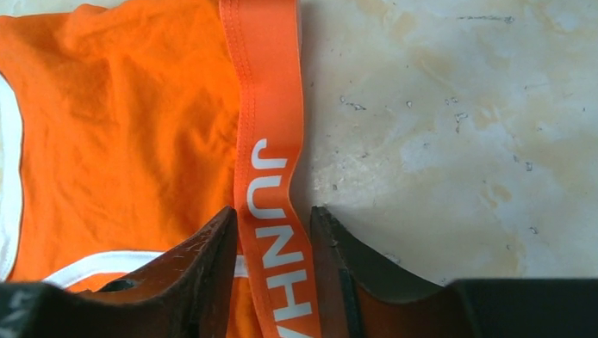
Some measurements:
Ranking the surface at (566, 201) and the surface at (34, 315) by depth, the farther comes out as the surface at (566, 201).
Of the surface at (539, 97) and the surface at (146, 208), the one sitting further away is the surface at (146, 208).
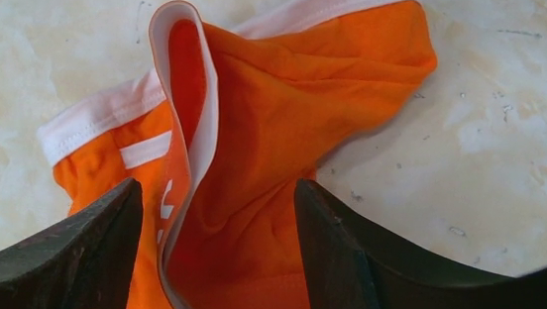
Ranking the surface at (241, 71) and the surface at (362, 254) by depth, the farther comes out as the surface at (241, 71).
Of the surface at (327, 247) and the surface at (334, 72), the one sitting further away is the surface at (334, 72).
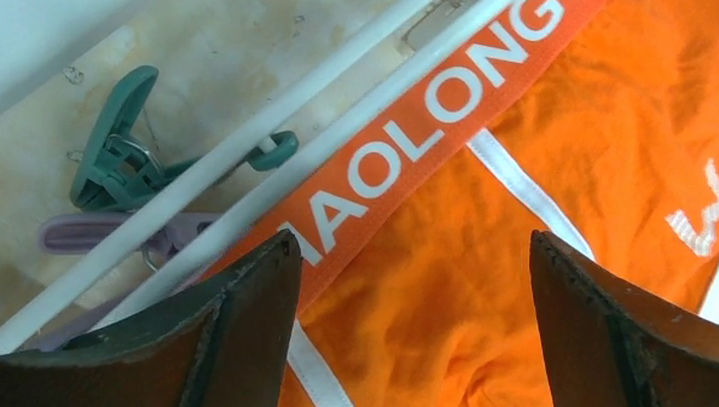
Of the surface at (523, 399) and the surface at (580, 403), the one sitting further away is the surface at (523, 399).
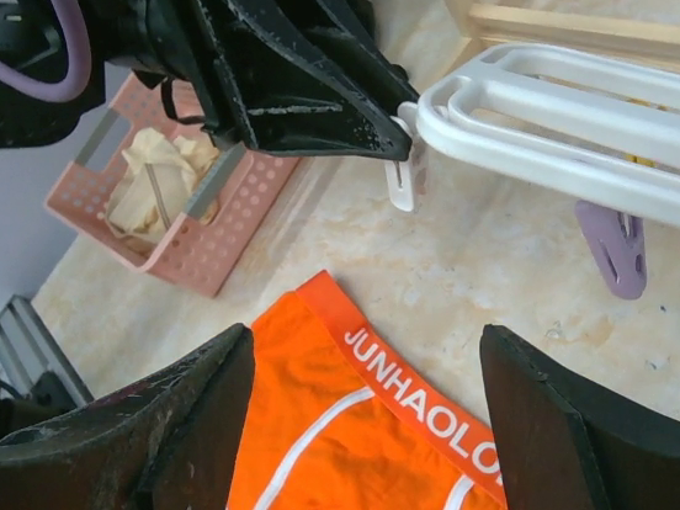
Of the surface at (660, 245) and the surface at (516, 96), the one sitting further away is the surface at (660, 245).
